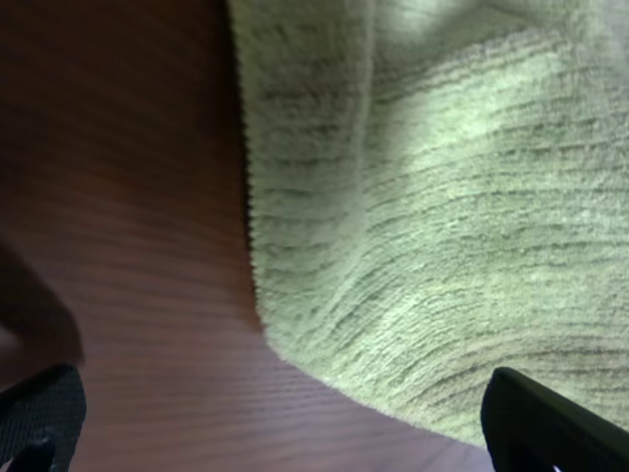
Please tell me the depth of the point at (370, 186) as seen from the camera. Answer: ~0.137 meters.
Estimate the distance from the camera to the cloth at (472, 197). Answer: ~0.157 meters.
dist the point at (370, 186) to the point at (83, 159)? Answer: ~0.084 meters.
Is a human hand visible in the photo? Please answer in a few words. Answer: No, none is visible.
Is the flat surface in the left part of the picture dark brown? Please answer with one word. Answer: Yes
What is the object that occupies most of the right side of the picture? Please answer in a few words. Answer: A pale green ribbed cloth.
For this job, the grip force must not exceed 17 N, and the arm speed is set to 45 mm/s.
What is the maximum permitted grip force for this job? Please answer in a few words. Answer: 17 N
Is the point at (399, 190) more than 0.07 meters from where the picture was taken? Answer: Yes.
